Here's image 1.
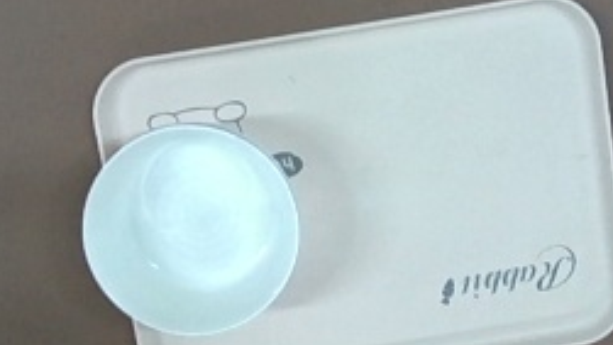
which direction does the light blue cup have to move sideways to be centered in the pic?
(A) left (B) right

(B) right

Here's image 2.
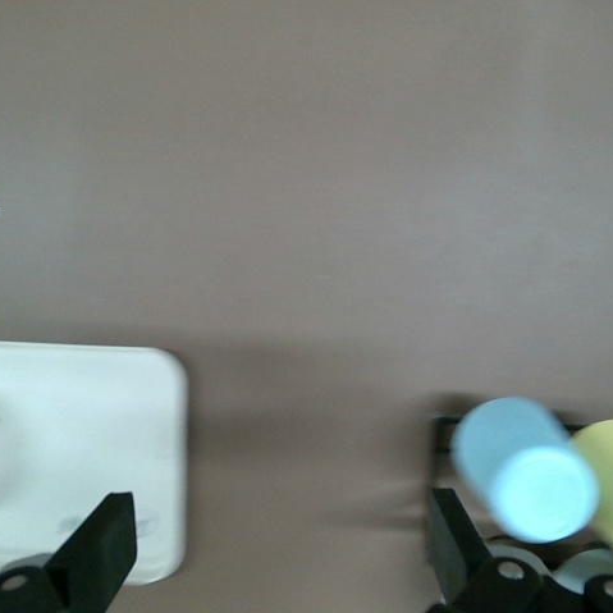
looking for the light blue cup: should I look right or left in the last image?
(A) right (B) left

(A) right

